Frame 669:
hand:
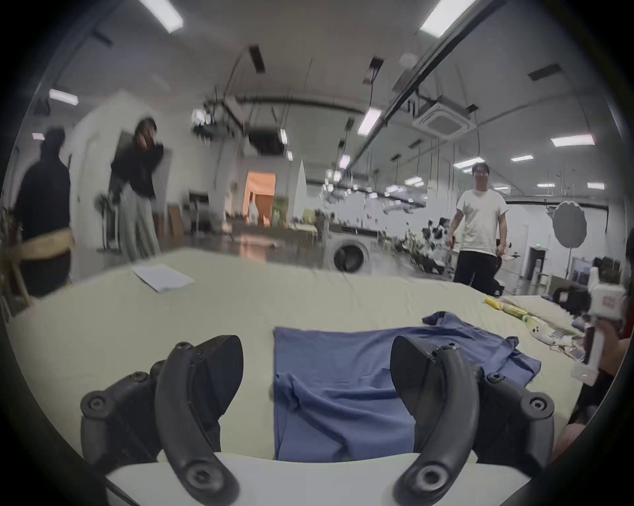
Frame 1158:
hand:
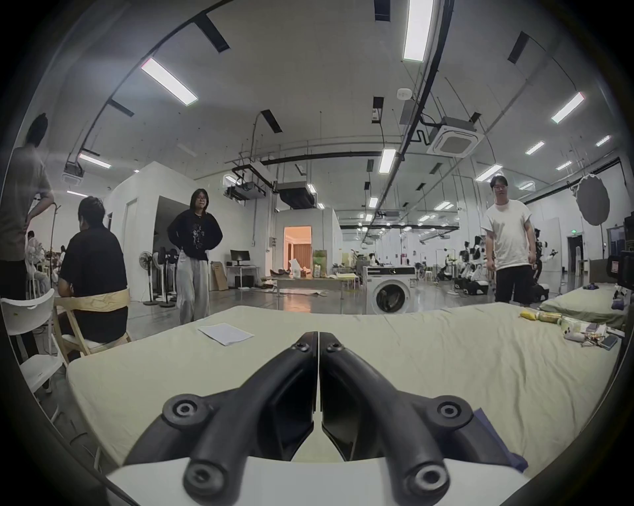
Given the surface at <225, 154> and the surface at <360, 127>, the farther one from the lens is the surface at <225, 154>.
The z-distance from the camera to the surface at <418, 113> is 8 ft.
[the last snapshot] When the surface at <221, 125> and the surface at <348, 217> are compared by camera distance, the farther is the surface at <348, 217>.
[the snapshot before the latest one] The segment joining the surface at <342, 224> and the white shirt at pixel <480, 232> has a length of 5 ft.
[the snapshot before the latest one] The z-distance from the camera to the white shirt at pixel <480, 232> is 4 ft.
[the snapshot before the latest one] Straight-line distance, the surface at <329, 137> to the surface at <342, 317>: 30 ft.
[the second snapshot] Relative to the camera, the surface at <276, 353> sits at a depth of 2 ft.
